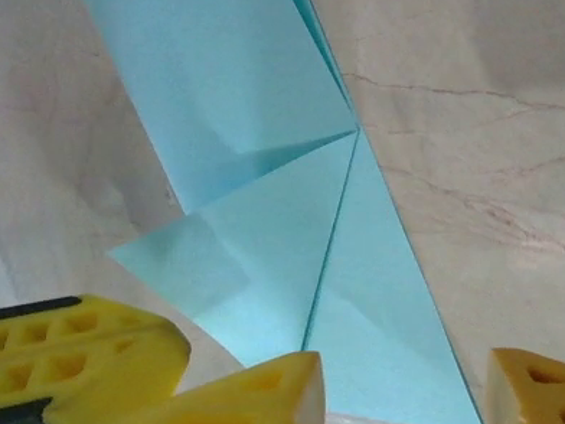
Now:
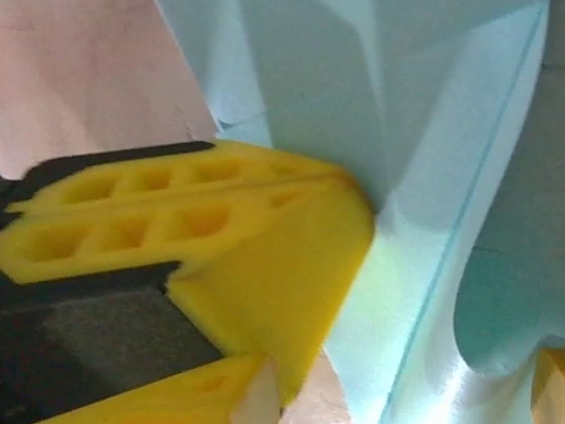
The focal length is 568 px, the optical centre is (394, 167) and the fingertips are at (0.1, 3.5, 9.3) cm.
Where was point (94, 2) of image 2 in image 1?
[93, 96]
